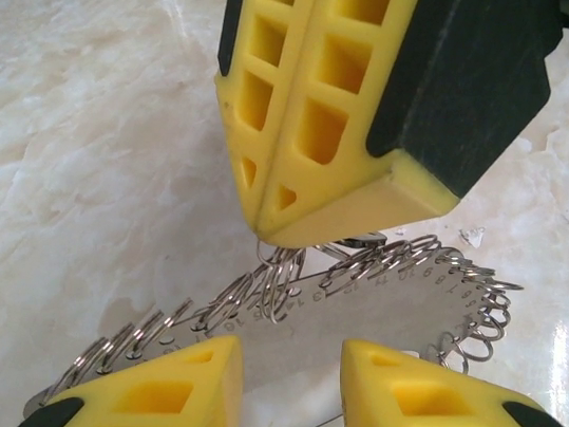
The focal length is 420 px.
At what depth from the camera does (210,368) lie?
0.075 meters

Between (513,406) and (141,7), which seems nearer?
(513,406)

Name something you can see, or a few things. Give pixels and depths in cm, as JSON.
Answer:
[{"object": "table", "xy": [86, 140], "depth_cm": 33.7}]

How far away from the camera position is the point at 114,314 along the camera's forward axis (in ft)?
0.801

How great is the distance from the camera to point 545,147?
284 millimetres

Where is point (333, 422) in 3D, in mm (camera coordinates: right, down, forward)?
(23, 100, 199)

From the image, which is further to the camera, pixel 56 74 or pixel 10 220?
pixel 56 74

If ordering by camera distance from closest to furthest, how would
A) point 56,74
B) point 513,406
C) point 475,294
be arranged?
1. point 513,406
2. point 475,294
3. point 56,74

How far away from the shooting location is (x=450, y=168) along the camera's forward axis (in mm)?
74

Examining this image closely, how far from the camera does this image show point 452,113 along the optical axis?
0.065 meters

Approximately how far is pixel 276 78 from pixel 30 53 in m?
0.456

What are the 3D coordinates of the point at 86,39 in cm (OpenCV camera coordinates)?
(-20.8, -18.2, 43.0)

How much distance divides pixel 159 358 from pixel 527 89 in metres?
0.087

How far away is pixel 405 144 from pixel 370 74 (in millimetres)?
12

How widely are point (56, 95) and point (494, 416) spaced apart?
0.420 m

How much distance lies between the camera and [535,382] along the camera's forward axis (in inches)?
7.88

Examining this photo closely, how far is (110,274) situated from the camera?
261 millimetres

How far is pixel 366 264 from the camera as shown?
132 millimetres
